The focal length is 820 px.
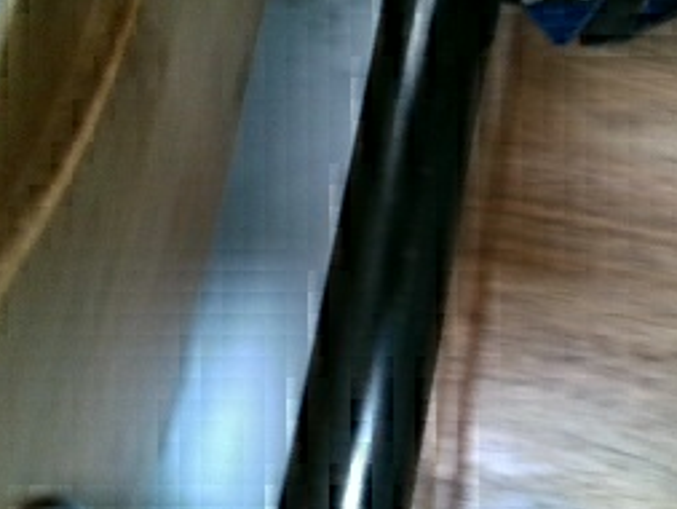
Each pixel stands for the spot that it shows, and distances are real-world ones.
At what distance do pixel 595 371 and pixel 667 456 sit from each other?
0.026 metres

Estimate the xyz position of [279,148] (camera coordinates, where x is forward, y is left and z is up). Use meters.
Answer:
(0.226, 0.016, 0.029)

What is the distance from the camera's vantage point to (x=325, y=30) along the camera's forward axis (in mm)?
231

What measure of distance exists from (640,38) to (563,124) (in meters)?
0.032

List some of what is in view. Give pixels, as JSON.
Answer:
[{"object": "handle", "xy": [386, 301]}]

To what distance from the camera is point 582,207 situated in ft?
0.677

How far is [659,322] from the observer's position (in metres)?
0.198

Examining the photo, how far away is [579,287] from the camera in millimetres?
203

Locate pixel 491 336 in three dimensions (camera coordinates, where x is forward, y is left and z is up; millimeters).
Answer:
(203, -38, -20)

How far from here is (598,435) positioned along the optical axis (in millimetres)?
194

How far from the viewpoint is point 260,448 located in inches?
8.33

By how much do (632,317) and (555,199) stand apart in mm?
35

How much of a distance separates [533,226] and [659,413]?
0.055m

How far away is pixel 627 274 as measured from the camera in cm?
20.2

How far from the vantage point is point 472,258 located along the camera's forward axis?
20.8cm
